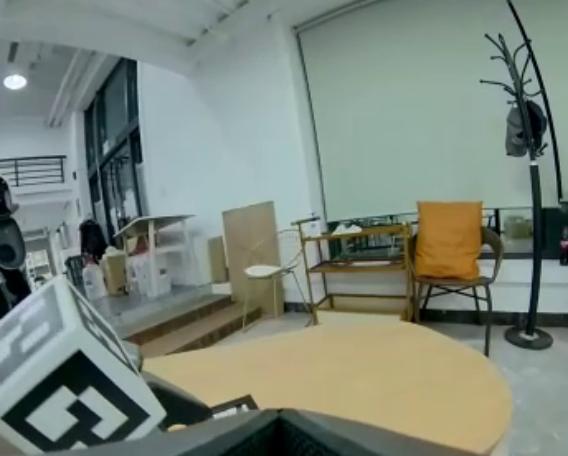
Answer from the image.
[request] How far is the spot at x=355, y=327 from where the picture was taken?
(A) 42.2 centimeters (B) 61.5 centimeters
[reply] B
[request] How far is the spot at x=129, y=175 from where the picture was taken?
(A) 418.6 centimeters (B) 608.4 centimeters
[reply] A
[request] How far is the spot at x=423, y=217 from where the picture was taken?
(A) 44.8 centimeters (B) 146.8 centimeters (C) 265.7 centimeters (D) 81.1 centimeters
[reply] B
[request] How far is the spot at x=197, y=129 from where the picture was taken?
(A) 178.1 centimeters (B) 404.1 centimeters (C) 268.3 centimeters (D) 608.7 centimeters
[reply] C
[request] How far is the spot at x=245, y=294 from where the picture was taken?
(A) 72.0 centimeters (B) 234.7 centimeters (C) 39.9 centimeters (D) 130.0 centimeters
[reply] B
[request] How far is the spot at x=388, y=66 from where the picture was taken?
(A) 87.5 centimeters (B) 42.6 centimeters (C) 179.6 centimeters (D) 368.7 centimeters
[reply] C
